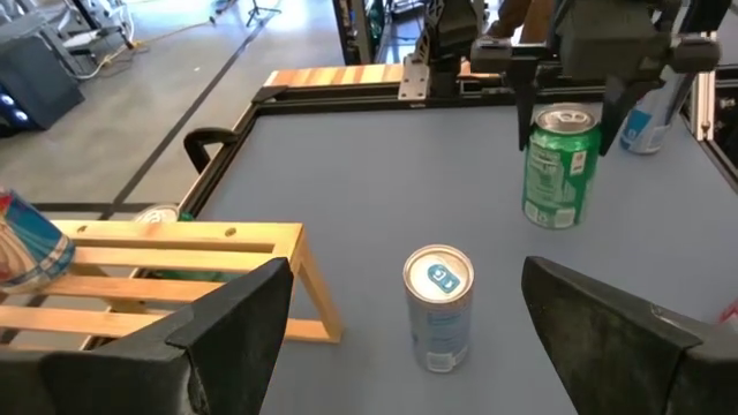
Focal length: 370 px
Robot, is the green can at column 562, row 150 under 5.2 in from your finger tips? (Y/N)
N
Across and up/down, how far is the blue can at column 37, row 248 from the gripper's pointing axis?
Move the gripper 25.1 cm left and 6.0 cm down.
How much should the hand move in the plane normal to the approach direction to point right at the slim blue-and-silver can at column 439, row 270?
You'd move 4.1 cm right and 8.4 cm down.
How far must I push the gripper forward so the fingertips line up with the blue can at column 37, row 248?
I'd say 14.2 cm.
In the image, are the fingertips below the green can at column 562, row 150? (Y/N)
Y.
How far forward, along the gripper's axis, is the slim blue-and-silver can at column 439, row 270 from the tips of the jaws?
Estimated 15.7 cm.
